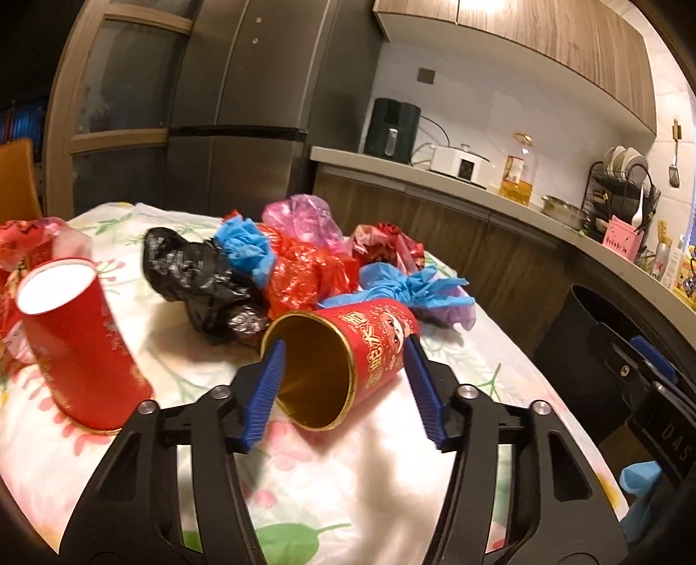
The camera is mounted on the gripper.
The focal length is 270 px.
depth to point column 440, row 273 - 17.3 inches
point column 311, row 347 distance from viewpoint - 5.7 inches
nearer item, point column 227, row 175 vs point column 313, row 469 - point column 313, row 469
